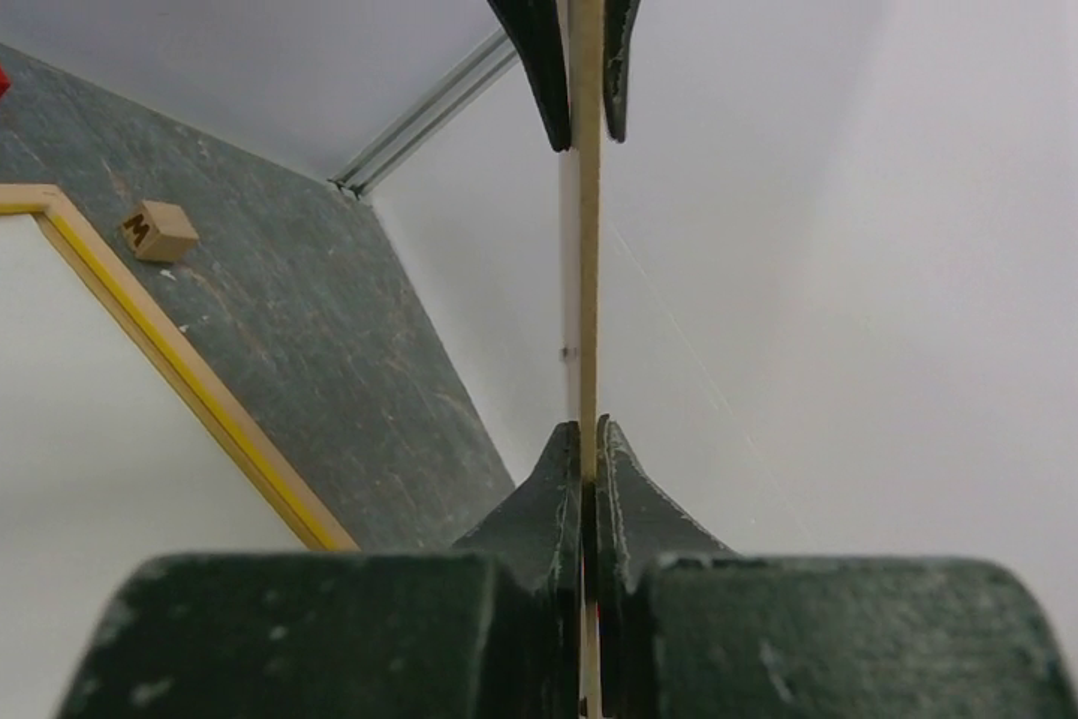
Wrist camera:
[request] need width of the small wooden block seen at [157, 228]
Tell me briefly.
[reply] Probably around 4.0 centimeters.
